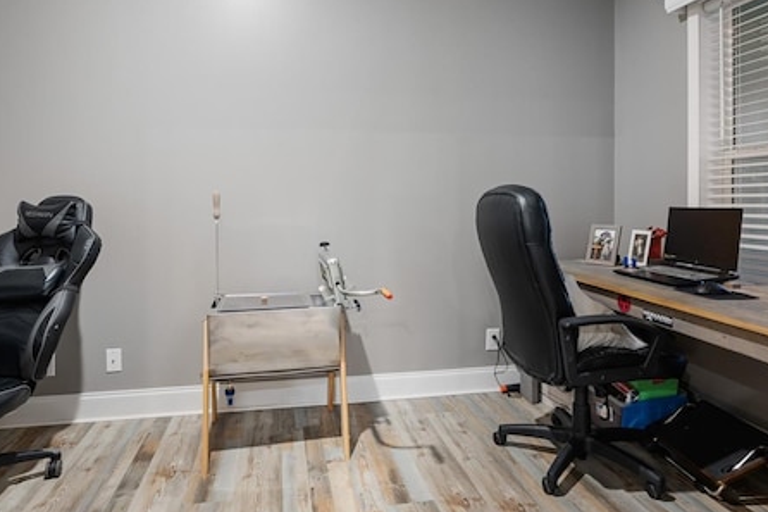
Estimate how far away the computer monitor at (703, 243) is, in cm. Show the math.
Edge pixels: (665, 240), (741, 240)
Actual span ≈ 33.7 cm
Span in pixels = 741 - 665 = 76 px
Focal length ≈ 490 px
Depth = focal length * actual span / span in pixels = 490 * 33.7 / 76 = 217.3 cm
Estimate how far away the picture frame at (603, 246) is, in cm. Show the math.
Edge pixels: (606, 224), (600, 264)
Actual span ≈ 23.0 cm
Span in pixels = sqrt((606 - 600)^2 + (264 - 224)^2) = 40 px
Depth = focal length * actual span / span in pixels = 490 * 23.0 / 40 = 281.8 cm
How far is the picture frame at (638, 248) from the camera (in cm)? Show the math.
Edge pixels: (642, 228), (637, 267)
Actual span ≈ 20.5 cm
Span in pixels = sqrt((642 - 637)^2 + (267 - 228)^2) = 39 px
Depth = focal length * actual span / span in pixels = 490 * 20.5 / 39 = 257.6 cm
